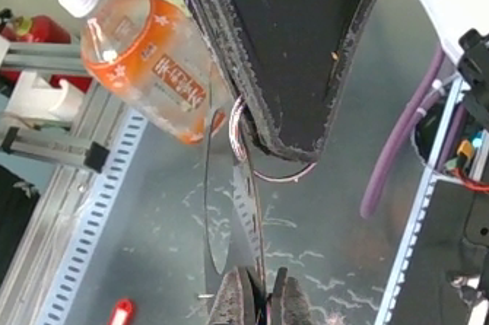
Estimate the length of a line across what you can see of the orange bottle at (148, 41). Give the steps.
True size ≈ 9.1 cm
Opposite edges: (112, 91), (174, 6)
Size in the image = √((174 − 112)² + (91 − 6)²) = 105 px
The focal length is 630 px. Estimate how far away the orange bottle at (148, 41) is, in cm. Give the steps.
Distance from the camera = focal length × true size ÷ size in the image = 630 × 9.1 ÷ 105 = 54.6 cm
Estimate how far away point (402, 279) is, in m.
0.50
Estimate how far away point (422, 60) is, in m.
0.56
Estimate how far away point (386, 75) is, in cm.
57.6
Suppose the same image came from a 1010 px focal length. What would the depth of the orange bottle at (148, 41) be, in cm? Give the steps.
Distance from the camera = focal length × true size ÷ size in the image = 1010 × 9.1 ÷ 105 = 87.5 cm
